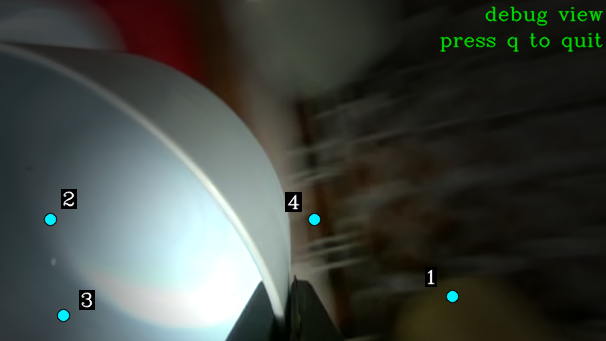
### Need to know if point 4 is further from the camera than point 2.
yes

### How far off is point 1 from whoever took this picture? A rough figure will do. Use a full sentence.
Along the camera's viewing axis, point 1 is 27 centimetres out.

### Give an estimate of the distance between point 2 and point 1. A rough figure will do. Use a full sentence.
The straight-line distance between point 2 and point 1 is 23 centimetres.

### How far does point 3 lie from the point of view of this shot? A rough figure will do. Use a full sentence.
The distance between the camera and point 3 comes out to 14 centimetres.

